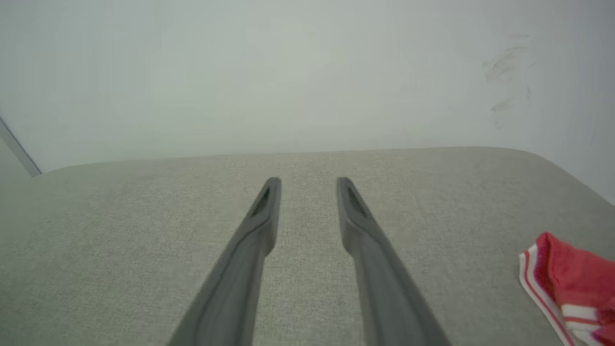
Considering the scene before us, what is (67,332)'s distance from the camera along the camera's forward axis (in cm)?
19.5

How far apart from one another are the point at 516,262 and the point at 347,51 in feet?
1.498

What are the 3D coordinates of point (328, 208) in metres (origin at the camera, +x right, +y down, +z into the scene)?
(0.029, 0.047, 0.294)

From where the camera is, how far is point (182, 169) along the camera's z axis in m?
0.439

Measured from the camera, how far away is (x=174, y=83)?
1.893ft

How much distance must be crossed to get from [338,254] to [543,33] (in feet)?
1.947

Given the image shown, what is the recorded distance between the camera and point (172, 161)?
1.621 ft

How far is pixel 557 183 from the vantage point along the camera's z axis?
30.5cm

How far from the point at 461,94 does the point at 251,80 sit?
18.83 inches

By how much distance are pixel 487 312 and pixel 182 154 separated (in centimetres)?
73.2

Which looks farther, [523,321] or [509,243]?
[509,243]

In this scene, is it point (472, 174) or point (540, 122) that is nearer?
point (472, 174)

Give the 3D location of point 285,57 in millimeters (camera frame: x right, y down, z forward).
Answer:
(-44, -250, 517)

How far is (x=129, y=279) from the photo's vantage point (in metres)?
0.233

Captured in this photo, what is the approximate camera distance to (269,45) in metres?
0.509

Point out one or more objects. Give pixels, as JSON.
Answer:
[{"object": "garment", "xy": [571, 278]}]

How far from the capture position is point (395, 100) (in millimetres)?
535

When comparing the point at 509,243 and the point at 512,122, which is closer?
the point at 509,243
